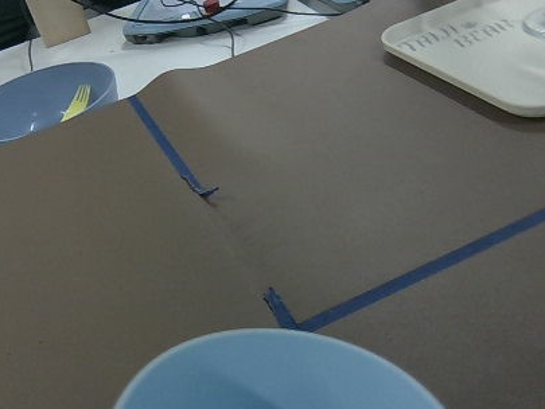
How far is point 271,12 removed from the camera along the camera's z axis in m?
1.029

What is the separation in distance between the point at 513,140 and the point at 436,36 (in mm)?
197

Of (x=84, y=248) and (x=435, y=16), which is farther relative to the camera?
(x=435, y=16)

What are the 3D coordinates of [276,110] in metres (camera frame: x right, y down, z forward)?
(0.004, -0.087, 0.583)

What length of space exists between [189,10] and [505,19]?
1.961 feet

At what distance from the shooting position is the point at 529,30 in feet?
1.983

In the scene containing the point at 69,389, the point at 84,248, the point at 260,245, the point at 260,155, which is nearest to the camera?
the point at 69,389

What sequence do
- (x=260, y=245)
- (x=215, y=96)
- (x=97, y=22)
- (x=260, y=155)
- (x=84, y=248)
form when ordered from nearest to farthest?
(x=260, y=245)
(x=84, y=248)
(x=260, y=155)
(x=215, y=96)
(x=97, y=22)

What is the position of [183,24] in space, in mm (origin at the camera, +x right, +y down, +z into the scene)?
(-149, -301, 1038)

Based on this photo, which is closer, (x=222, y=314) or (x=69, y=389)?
(x=69, y=389)

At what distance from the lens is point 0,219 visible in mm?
519

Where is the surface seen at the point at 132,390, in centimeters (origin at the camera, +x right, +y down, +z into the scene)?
(-4.3, 5.7, 19.0)

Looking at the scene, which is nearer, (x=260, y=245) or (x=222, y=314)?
(x=222, y=314)

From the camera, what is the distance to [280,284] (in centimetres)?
39.9

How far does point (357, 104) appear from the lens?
0.564 metres

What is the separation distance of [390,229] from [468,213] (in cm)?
5.1

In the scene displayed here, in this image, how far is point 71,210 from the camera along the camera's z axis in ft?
1.675

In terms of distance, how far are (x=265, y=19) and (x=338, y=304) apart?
2.476 feet

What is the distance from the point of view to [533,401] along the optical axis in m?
0.307

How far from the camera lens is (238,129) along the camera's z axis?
0.566 m

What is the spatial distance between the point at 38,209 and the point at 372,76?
329 mm

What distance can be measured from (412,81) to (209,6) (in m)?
0.546

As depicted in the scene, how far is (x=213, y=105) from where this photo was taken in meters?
0.615
